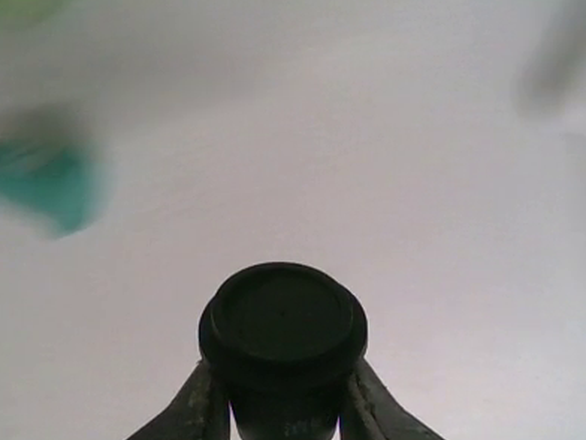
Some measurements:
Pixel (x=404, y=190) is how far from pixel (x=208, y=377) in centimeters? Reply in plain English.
About 15.9 cm, straight-line.

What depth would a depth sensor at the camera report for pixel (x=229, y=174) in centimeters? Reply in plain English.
Depth: 24.9 cm.

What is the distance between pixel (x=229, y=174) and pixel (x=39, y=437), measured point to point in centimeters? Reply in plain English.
My estimate is 15.4 cm.

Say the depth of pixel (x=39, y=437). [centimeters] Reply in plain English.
Depth: 26.2 cm.

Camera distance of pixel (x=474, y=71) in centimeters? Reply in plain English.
Somewhere near 25.0 cm.

